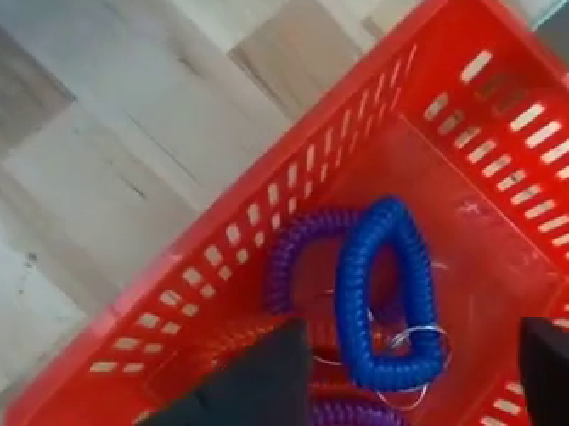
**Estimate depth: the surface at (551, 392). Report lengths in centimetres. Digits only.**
8.2

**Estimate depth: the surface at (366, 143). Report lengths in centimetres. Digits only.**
18.3

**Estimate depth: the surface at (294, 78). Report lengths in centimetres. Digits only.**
19.2

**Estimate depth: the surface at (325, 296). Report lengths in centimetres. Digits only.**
17.6

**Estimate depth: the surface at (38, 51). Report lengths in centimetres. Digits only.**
18.5

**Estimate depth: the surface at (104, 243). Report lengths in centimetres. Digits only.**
17.6

